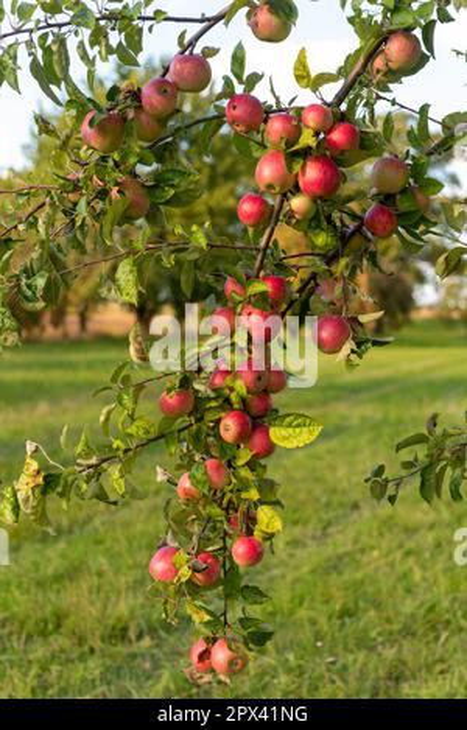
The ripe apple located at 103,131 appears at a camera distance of 7.0 feet.
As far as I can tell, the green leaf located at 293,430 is 7.2 feet from the camera.
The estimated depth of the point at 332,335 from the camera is 7.2 feet.
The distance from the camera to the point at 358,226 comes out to 7.5 feet.
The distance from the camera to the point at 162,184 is 7.2 feet.
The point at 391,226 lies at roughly 7.3 feet from the camera.
